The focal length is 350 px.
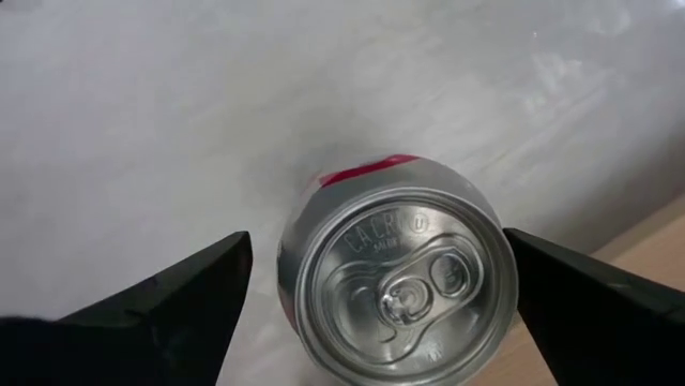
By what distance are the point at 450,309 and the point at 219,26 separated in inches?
7.03

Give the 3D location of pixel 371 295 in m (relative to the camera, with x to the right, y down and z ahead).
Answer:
(0.008, 0.024, 0.084)

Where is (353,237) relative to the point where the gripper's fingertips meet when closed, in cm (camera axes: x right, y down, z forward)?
(-0.7, -0.8, -2.7)

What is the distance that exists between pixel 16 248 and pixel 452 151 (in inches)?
10.15

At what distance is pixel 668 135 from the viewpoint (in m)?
0.208

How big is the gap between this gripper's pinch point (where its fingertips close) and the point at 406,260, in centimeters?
2.7

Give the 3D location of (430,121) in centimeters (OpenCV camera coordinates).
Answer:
(5.2, -4.1, 19.8)

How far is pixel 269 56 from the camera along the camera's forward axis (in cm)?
18.8

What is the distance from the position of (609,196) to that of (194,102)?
253 mm

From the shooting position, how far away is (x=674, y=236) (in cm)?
17.1

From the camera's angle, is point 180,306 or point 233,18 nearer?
point 180,306

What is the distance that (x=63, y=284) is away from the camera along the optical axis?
20.3 cm

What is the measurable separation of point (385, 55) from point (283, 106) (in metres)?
0.064

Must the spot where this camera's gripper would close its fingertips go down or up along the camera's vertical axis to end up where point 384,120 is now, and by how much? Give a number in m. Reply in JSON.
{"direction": "up", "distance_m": 0.060}

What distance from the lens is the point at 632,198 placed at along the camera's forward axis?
0.213 metres

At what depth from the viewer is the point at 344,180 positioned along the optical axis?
0.094m

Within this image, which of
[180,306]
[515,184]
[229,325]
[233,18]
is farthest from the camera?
[515,184]

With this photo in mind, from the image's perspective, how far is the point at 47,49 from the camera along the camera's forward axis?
18.1cm

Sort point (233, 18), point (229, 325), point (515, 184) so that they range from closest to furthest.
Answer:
point (229, 325)
point (233, 18)
point (515, 184)

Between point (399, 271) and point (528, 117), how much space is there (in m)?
0.165

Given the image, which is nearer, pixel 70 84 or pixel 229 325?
pixel 229 325

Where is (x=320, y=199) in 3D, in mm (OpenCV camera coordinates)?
(-5, 2, 92)

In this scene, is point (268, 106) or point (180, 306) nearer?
point (180, 306)

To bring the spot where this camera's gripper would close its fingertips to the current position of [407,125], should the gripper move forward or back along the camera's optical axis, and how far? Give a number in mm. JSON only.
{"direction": "forward", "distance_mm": 89}

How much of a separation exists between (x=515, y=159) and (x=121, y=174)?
0.747ft

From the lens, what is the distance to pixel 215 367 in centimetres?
8.3

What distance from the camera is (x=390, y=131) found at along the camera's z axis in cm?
19.8
